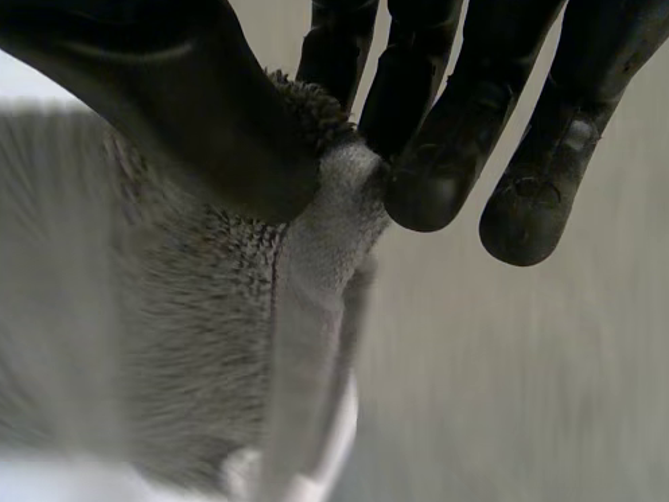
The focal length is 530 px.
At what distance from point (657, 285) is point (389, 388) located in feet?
1.09

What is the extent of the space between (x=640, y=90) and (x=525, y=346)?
0.980ft

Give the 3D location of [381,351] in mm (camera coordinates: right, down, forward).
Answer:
(60, 127, 666)

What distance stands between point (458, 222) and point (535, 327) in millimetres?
151

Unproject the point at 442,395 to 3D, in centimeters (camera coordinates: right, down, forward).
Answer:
(13.5, 18.0, 65.4)

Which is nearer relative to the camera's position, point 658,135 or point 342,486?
point 658,135

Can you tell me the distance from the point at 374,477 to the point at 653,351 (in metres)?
0.38

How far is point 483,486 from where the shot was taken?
66.3 centimetres

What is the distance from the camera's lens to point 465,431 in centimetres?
65.6

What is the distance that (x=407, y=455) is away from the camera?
0.69 m

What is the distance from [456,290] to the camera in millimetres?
621

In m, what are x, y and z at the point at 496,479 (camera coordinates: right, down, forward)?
(0.205, 0.290, 0.656)

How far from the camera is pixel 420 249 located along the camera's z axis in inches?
24.54

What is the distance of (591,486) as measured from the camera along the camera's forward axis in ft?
2.04

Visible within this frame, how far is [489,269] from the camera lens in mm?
604

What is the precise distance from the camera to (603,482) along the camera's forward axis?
616mm

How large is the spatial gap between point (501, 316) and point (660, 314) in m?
0.17

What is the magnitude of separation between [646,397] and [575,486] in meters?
0.14

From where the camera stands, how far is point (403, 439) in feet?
2.24
